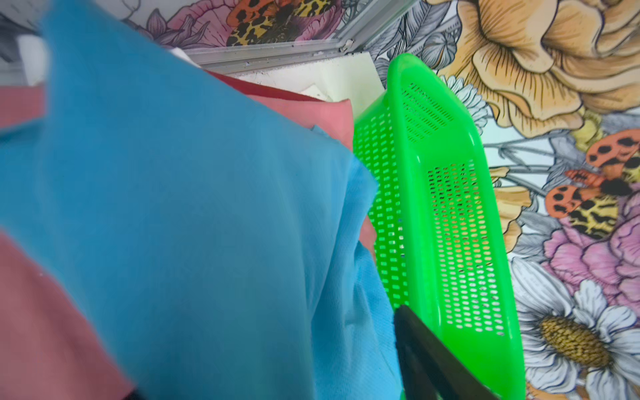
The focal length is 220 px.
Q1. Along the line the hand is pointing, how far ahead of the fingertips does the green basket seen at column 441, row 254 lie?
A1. 22.7 centimeters

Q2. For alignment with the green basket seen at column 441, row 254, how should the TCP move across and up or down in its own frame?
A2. right 22.0 centimeters / down 16.7 centimeters

